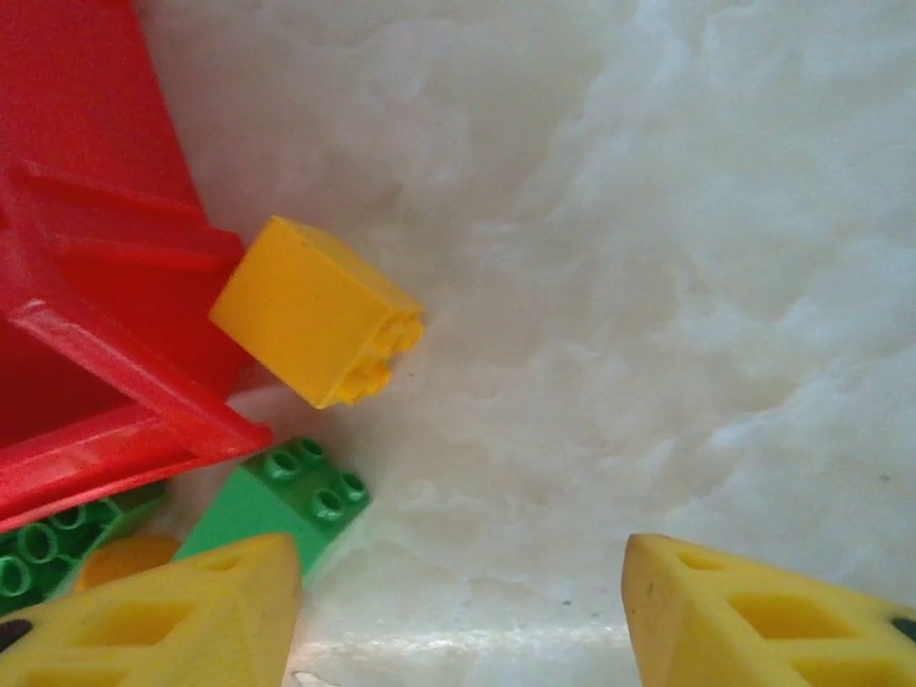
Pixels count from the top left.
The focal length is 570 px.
Operator: Horizontally in the frame, is the hand to the right or left of the green lego located at (284, 490)?
Robot: right
Operator: Determine whether the yellow lego located at (304, 304) is down or up from the yellow block located at (135, 554) in the image.
Robot: up
Operator: gripper needs to avoid the yellow lego located at (304, 304) — move left or right?
Robot: right
Operator: Up or down in the image: which way must the yellow lego located at (304, 304) move to reach the green lego located at (284, 490)?
Robot: down
Operator: The gripper should back off from the yellow block located at (135, 554); which way should it move sideways?
Robot: right
